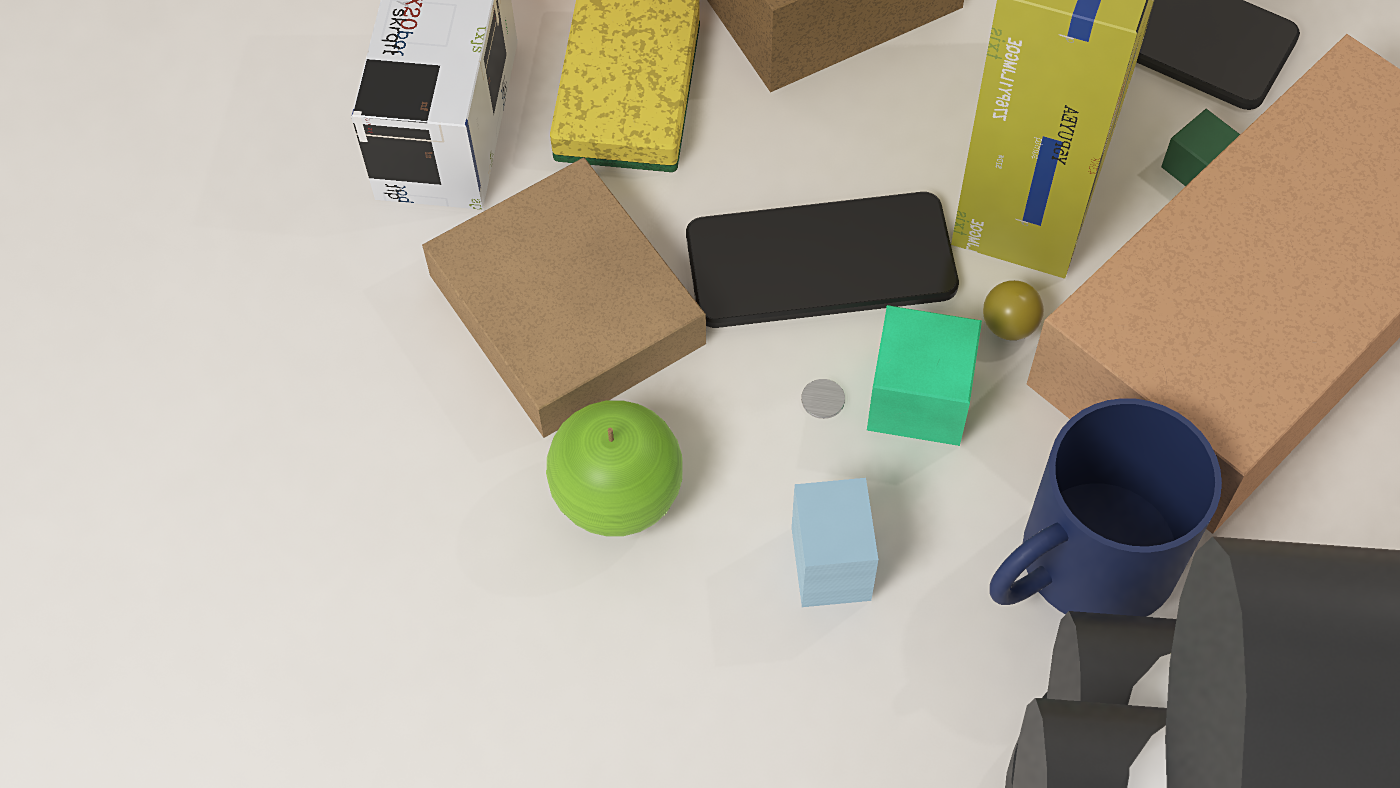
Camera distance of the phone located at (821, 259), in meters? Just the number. 1.044
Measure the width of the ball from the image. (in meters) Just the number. 0.031
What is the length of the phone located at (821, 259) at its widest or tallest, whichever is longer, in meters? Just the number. 0.143
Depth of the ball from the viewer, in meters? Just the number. 1.002
